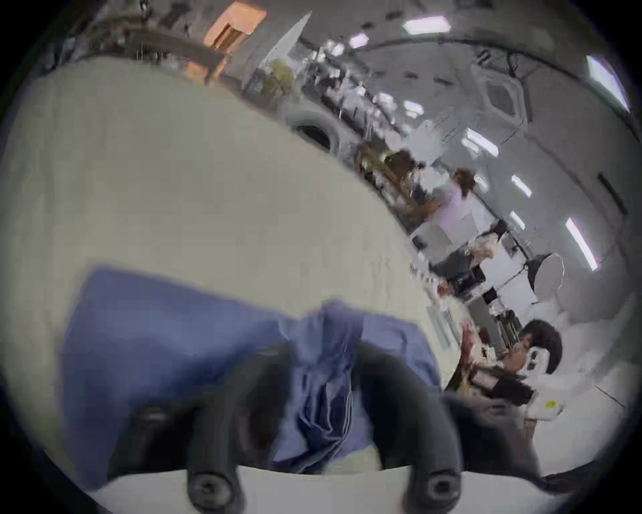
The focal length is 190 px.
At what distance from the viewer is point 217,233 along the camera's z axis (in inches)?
8.51

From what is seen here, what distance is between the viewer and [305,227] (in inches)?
15.80

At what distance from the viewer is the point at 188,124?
0.336 meters

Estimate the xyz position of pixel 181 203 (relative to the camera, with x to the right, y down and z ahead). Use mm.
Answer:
(-180, -70, 196)

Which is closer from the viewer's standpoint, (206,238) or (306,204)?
(206,238)

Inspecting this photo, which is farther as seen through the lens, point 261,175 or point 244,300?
point 261,175

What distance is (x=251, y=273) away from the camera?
0.219 meters

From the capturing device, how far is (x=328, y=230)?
0.486 m

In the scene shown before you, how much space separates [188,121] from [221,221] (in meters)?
0.414

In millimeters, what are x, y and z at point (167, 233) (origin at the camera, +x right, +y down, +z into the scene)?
(-165, -26, 161)

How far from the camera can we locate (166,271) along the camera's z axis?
13.9cm

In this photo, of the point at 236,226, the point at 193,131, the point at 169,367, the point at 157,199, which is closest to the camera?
the point at 169,367

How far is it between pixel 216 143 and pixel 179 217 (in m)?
0.318

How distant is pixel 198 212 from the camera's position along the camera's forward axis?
211 mm

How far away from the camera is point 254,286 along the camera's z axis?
210mm

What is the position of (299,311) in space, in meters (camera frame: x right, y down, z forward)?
(-0.028, 0.068, 0.236)

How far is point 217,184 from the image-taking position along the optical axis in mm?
275

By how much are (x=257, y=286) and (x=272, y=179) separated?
0.341m

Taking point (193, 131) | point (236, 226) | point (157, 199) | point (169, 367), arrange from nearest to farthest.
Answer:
point (169, 367) → point (157, 199) → point (236, 226) → point (193, 131)

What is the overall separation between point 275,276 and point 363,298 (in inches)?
8.19

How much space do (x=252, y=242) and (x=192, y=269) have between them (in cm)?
10.4

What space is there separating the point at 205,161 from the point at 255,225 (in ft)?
0.594

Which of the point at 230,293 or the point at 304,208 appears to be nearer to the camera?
the point at 230,293
